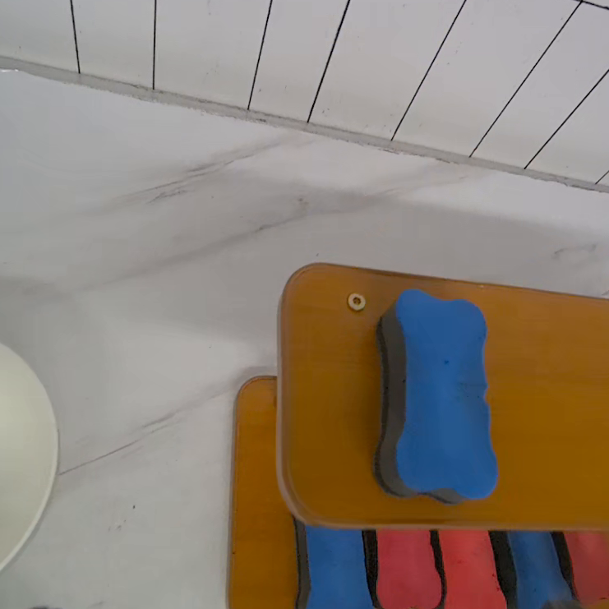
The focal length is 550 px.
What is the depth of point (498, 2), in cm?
38.1
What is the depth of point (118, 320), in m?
0.344
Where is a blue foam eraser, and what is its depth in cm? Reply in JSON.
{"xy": [525, 548], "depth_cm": 31.5}
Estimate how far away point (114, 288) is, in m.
0.352
